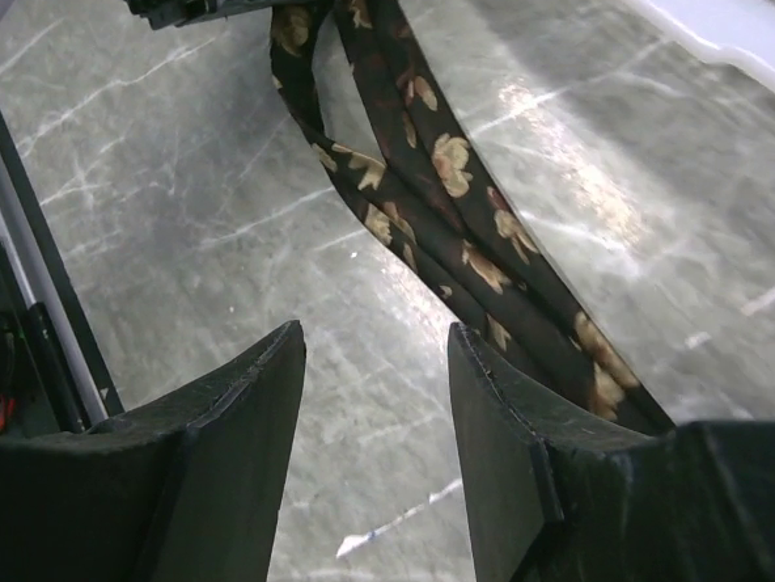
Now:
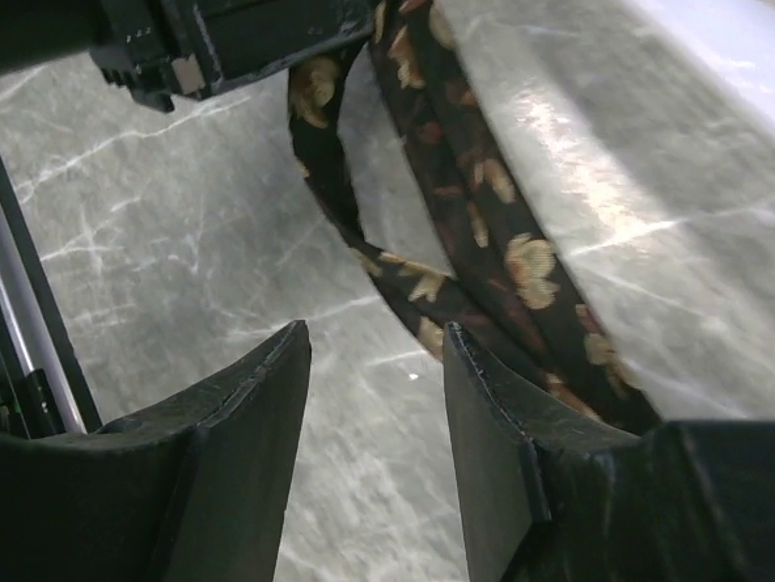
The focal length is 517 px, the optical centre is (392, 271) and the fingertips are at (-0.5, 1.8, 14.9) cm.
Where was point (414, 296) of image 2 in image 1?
[362, 186]
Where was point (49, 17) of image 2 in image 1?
out of view
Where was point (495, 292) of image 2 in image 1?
[423, 185]
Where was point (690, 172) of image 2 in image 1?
[567, 50]
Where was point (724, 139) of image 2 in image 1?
[592, 19]
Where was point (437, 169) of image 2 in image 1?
[379, 88]
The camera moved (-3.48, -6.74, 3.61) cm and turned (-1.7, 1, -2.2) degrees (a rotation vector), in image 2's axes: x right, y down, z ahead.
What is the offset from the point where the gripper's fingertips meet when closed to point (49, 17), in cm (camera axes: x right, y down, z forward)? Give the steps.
Match in image 1: out of view, so can't triangulate
Depth ≈ 13.9 cm
Right of the camera ≈ -9.4 cm
Down from the camera ≈ -6.9 cm
From the fingertips = (right, down, depth) − fingertips = (-9.4, -6.9, 13.9) − (-0.5, 1.8, 14.9) = (-8.9, -8.7, -1.0) cm
Between the fingers? no
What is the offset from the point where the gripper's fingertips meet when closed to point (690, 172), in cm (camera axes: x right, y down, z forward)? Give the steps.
Match in image 1: (567, 50)
Lens distortion: small
Corrected for the turn = (567, 50) rotated by (1.7, -1, 2.2) degrees = (568, 40)
Shift in y = 40 − 172 = -132 px
Pixels from centre = 40 − 271 = -231 px
Depth = (focal length × move down − pixels from centre × move ahead) / shift = (517 × (-6.74) − (-231) × 3.61) / (-132) = (-3484.58 − (-833.91)) / (-132) = -2650.67 / (-132) = 20.1 cm
Right of the camera = (x − centre x) × depth / focal length = (690 − 392) × 20.1 / 517 = 11.6 cm
Down from the camera = (y − centre y) × depth / focal length = (172 − 271) × 20.1 / 517 = -3.8 cm
From the fingertips = (right, down, depth) − fingertips = (11.6, -3.8, 20.1) − (-0.5, 1.8, 14.9) = (12.1, -5.6, 5.2) cm
Between the fingers? no
